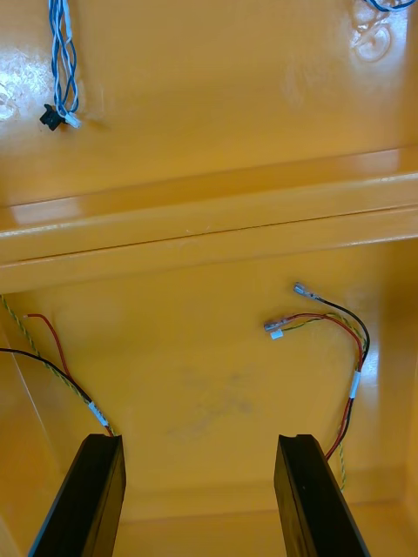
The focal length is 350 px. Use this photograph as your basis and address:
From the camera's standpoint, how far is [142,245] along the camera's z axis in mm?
157

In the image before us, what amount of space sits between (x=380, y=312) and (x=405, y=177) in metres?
0.12

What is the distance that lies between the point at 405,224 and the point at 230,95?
115mm

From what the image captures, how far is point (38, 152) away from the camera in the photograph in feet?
0.66

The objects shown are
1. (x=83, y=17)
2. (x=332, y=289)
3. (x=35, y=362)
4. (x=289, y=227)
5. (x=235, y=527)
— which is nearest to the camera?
(x=289, y=227)

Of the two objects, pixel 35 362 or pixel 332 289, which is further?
pixel 35 362

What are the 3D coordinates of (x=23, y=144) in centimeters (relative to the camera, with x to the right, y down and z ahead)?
(-10.5, -7.9, 20.1)

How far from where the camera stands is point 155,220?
0.15 m

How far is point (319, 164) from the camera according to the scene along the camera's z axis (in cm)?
19.8

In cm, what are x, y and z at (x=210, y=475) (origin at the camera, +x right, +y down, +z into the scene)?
(0.8, 17.4, 30.0)

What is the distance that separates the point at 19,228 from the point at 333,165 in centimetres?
16.3

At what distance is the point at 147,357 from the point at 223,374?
59 millimetres

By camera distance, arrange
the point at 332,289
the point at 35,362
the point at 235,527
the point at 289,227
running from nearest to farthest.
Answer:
the point at 289,227, the point at 332,289, the point at 35,362, the point at 235,527

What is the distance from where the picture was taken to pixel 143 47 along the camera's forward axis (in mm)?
182

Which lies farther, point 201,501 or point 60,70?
point 201,501

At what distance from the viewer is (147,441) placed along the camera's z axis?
0.938 feet

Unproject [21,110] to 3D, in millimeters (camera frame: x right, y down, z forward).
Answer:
(-103, -95, 194)

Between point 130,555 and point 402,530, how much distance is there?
0.24 meters

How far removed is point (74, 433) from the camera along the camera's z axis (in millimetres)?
284

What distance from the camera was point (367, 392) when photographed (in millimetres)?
266

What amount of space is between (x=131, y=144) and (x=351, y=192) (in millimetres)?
125

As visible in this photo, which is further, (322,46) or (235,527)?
(235,527)

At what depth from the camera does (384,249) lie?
0.22 meters
